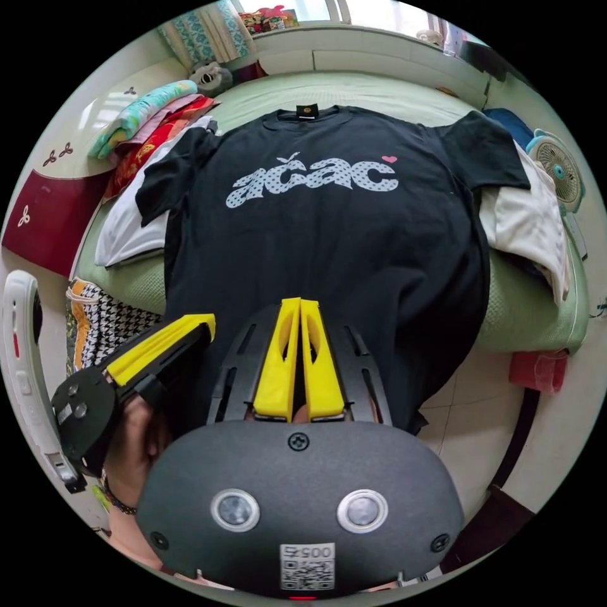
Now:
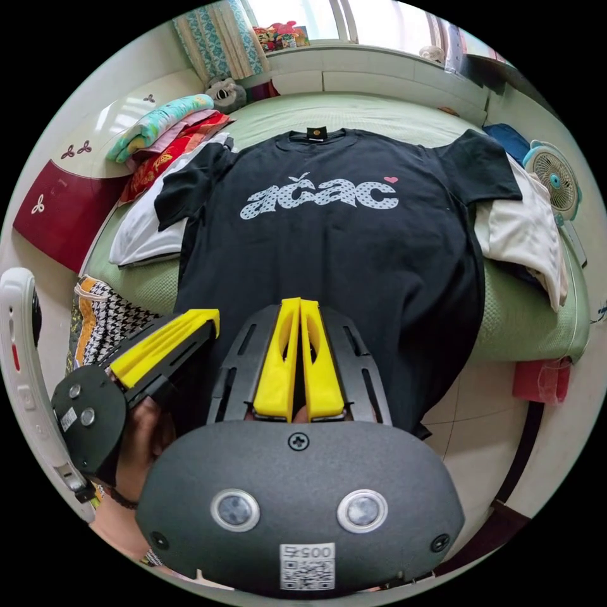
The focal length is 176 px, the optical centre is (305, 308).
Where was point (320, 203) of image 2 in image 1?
[312, 186]
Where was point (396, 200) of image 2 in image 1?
[395, 182]
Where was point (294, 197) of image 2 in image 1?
[283, 181]
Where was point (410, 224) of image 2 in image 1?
[411, 208]
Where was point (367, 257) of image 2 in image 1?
[364, 246]
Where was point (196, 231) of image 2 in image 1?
[181, 224]
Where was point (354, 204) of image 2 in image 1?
[350, 186]
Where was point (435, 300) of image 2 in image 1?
[438, 294]
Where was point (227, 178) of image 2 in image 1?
[210, 163]
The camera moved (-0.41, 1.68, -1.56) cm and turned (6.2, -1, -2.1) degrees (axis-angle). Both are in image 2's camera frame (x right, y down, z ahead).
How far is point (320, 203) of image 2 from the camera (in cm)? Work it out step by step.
Same point in image 1: (312, 186)
Lens distortion: too large to triangulate
Depth by eye ≈ 25.9 cm
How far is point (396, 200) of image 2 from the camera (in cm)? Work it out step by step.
Same point in image 1: (395, 182)
Lens distortion: too large to triangulate
Depth by eye ≈ 24.6 cm
